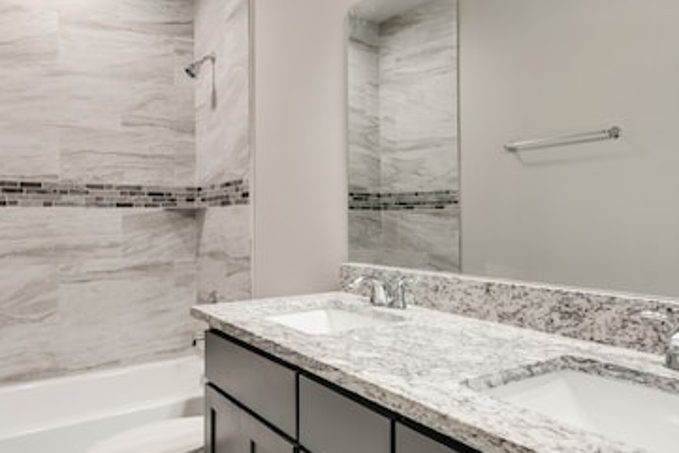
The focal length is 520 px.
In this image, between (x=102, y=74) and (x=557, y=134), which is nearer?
(x=557, y=134)

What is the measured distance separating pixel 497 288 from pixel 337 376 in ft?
1.97

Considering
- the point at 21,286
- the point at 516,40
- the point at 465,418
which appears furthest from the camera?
the point at 21,286

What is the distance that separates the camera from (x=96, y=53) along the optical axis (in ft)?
9.71

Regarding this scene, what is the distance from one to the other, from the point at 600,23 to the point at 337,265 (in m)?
1.19

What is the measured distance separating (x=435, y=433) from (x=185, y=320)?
2741mm

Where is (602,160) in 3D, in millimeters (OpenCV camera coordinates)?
(593, -147, 1157)

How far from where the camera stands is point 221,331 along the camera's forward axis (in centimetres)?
144

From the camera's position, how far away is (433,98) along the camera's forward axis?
1622 mm

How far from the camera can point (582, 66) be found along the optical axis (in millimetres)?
1205

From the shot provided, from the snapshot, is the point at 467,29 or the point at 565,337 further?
the point at 467,29

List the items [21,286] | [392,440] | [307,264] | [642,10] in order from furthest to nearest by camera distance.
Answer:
1. [21,286]
2. [307,264]
3. [642,10]
4. [392,440]

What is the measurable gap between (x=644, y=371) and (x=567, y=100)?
0.65 meters

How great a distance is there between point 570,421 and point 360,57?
1.41m

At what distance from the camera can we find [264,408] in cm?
121

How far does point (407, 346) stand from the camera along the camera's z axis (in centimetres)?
107

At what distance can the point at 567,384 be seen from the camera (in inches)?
37.7

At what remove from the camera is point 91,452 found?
1.79 meters

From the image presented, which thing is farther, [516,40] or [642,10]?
[516,40]

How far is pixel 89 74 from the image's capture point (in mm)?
2937

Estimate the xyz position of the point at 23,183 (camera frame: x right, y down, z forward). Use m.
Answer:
(-1.63, -0.22, 2.78)

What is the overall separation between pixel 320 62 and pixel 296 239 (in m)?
0.73

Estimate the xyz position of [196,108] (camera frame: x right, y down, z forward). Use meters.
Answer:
(-0.87, -0.72, 3.25)
